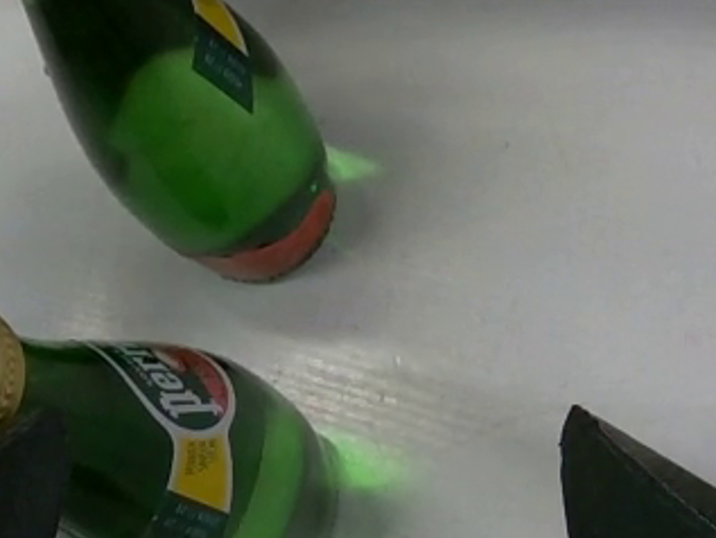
Between the point at (333, 134) and the point at (93, 478), the nearer to the camera turns out to be the point at (93, 478).
Between the point at (57, 132) and the point at (123, 37), the nearer to the camera turns out to be the point at (123, 37).
The estimated depth of the point at (118, 322) from the camera is 13.4 inches.
The distance from the point at (333, 134) to the point at (118, 322) is 4.3 inches.
The distance from the camera to the point at (102, 299) is 13.6 inches.
